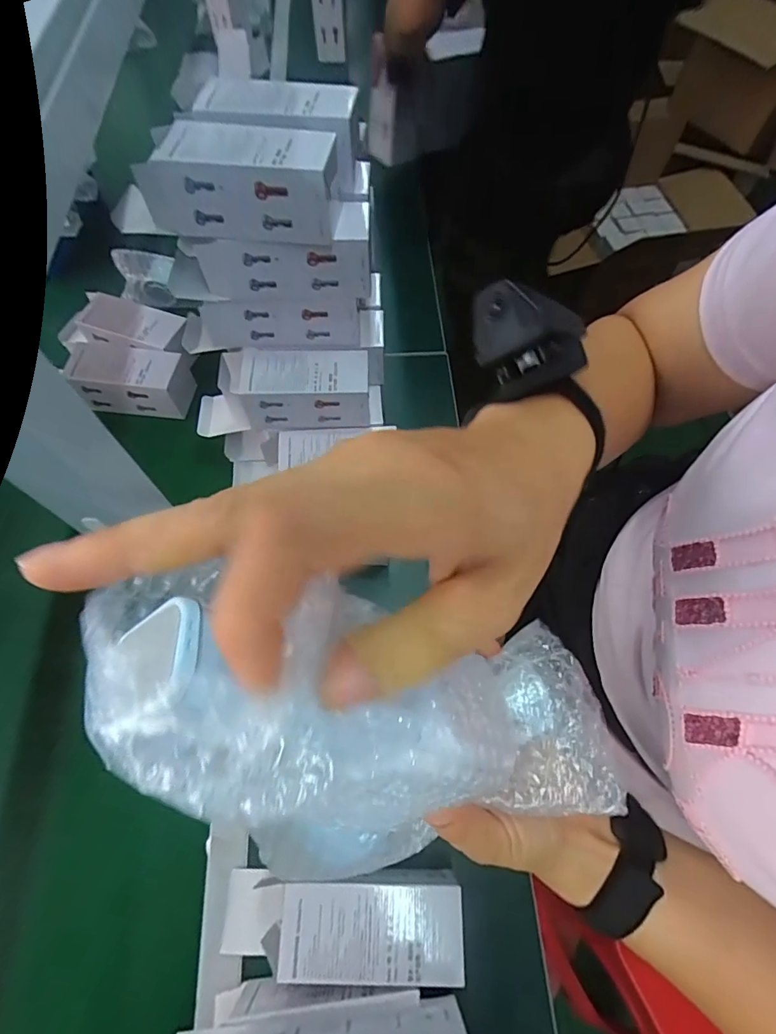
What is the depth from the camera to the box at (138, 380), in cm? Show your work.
Opposite edges: (63, 370), (196, 387)
True span parallel to the image plane ≈ 20.2 cm
Apparent span = √((196 − 63)² + (387 − 370)²) = 134 px
Focal length ≈ 480 px
Distance = focal length × true span / apparent span = 480 × 20.2 / 134 = 72.4 cm
